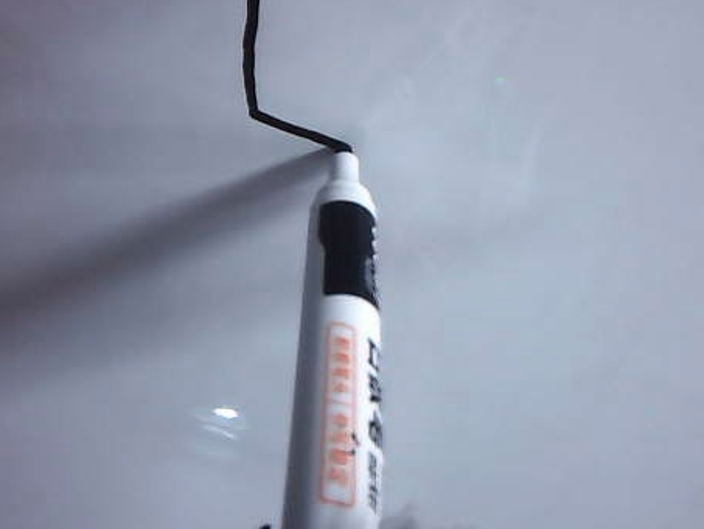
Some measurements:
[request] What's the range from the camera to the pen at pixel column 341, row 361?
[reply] 11.2 cm, roughly.
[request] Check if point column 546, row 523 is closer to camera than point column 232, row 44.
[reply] No.
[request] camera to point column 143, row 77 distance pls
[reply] That's 16.7 cm.
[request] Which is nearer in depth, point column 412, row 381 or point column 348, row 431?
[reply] It looks like point column 348, row 431 is nearer.
